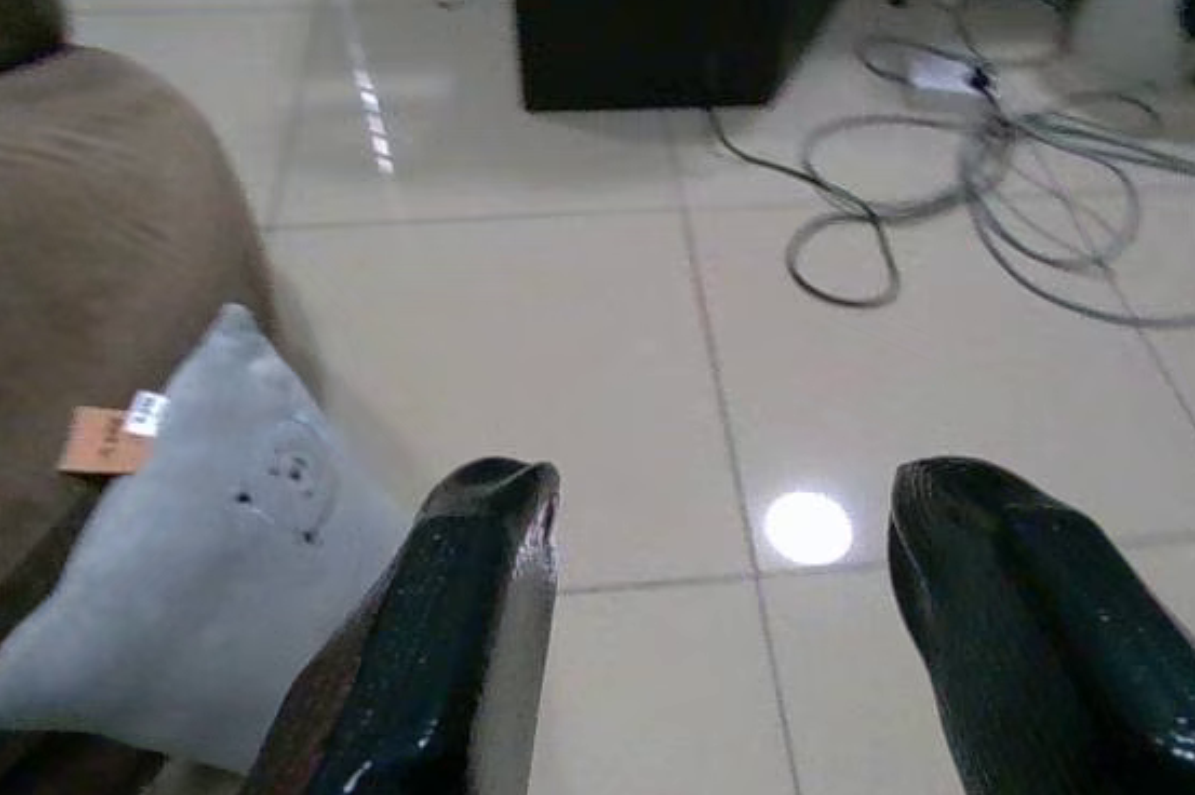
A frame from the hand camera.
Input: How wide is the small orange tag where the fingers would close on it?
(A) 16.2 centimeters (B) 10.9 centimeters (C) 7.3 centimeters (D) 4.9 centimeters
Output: D
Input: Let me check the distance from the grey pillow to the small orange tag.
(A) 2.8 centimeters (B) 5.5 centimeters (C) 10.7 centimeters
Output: C
